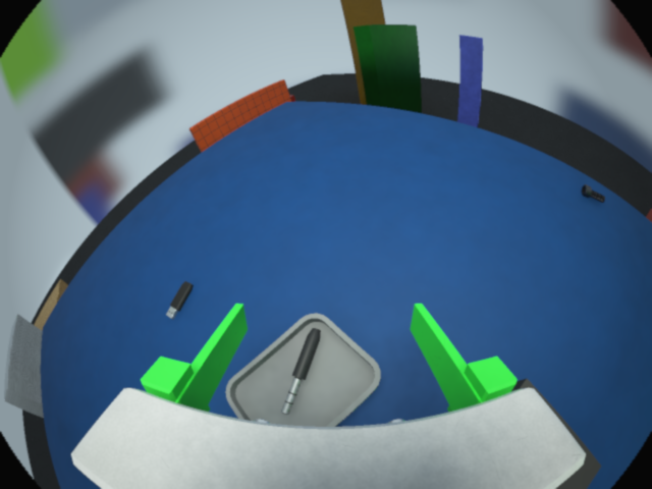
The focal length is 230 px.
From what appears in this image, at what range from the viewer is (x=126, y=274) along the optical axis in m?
0.285

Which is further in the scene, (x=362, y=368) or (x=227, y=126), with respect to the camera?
(x=227, y=126)

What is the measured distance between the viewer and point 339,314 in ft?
0.612

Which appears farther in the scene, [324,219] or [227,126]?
[227,126]

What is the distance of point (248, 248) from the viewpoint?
25.7cm

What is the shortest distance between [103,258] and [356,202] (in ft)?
1.740

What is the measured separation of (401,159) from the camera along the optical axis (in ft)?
1.005

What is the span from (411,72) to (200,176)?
2194 mm

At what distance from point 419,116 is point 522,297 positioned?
0.391m

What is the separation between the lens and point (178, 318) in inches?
8.42

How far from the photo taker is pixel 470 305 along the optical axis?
16.3cm

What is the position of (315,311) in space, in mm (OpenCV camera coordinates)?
(-9, 57, 193)

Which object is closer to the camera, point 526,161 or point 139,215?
point 526,161

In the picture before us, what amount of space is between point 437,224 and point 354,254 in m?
0.093

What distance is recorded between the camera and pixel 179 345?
0.630 feet

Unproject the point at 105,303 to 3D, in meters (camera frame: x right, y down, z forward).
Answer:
(-0.367, 0.097, 0.256)

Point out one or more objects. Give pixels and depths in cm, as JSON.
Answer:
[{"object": "plug", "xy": [302, 368], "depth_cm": 15.1}, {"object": "tray", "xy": [321, 385], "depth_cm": 14.9}]

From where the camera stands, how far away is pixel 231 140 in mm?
516
